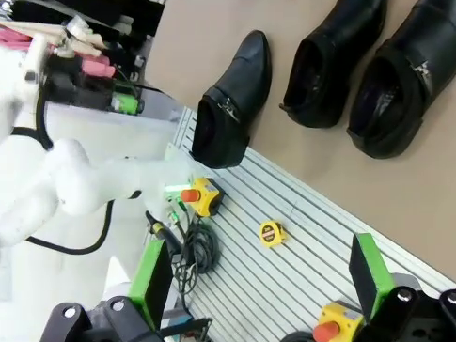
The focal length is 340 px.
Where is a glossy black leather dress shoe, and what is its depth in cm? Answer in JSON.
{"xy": [230, 104], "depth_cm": 60.4}
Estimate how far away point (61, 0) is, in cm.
140.8
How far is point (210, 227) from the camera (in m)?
0.932
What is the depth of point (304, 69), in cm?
48.0
